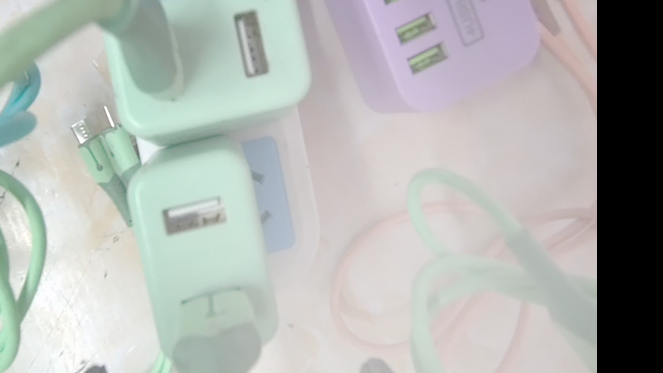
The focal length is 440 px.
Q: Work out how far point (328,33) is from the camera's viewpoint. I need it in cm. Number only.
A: 16.2
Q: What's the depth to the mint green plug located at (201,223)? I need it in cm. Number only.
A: 9.2
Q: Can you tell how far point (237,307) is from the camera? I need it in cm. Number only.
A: 9.0
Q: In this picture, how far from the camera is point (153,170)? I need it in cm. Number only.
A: 8.9
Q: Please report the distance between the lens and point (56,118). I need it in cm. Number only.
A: 14.7
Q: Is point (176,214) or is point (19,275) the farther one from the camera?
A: point (19,275)
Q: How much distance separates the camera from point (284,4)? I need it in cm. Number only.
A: 8.6
